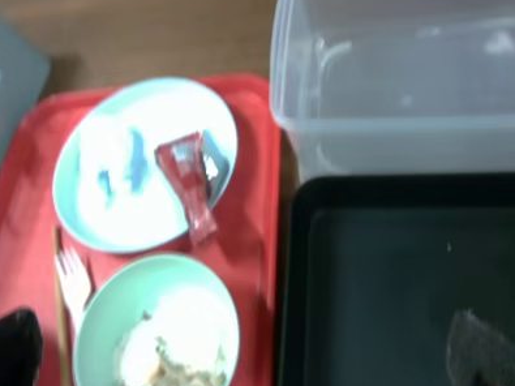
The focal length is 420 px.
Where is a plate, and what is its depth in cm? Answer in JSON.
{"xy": [167, 108], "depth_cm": 43.1}
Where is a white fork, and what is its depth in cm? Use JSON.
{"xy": [74, 281], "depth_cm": 36.8}
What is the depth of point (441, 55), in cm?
38.6
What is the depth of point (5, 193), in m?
0.439
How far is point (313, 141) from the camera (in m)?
0.284
